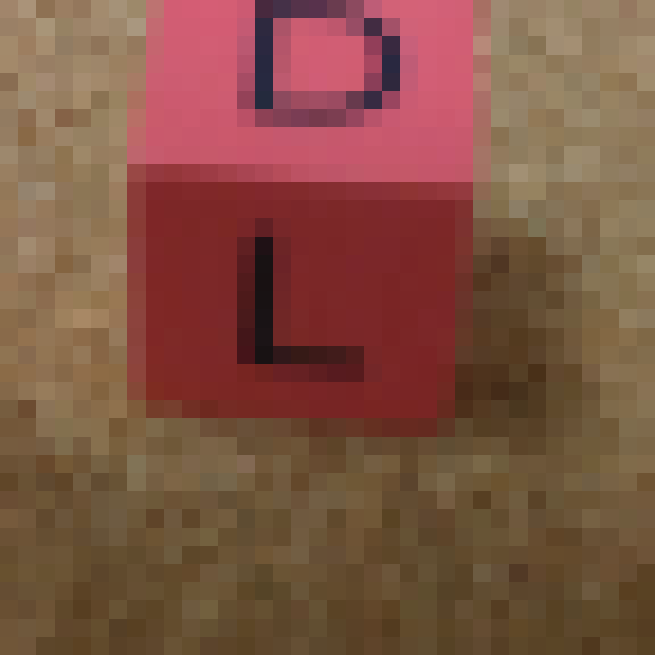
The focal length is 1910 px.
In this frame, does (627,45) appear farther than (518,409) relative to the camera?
Yes

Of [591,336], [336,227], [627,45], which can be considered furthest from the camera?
[627,45]

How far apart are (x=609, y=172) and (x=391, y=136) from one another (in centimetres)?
5.9

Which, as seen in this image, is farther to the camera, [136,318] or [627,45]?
[627,45]

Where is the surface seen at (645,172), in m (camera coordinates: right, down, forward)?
(0.040, -0.020, 0.242)

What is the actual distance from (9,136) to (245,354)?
5.5 centimetres

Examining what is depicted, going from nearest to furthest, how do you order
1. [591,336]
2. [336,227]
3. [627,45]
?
[336,227], [591,336], [627,45]

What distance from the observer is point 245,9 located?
202 millimetres

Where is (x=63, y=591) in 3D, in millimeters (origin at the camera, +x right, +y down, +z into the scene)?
(-26, 26, 194)

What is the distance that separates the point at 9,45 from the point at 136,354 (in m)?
0.065

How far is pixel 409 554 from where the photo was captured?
19.9 centimetres

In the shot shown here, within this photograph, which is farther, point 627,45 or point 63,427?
point 627,45

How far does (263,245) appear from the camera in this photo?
0.634 feet

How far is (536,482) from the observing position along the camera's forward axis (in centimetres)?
20.6

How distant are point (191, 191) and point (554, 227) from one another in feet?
0.205

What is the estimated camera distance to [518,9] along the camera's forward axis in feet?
0.863

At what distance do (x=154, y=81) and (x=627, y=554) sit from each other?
0.069m

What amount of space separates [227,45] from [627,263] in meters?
0.061

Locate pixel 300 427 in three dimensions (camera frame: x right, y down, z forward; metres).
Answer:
(-0.003, 0.011, 0.210)

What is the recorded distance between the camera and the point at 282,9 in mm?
202

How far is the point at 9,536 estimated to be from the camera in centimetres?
19.8

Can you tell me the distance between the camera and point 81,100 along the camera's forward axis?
244mm

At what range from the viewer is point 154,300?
0.198m
